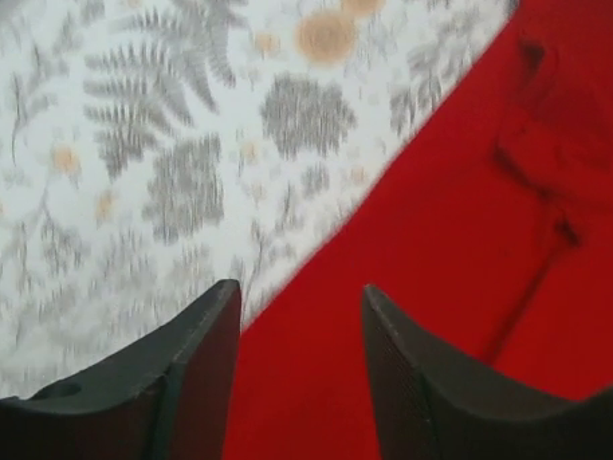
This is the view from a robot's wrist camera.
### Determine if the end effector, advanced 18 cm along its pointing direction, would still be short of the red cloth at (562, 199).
No

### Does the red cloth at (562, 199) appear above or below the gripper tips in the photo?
Above

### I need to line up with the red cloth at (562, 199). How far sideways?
Right by 6.2 in

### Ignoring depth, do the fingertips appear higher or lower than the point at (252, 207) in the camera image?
Lower

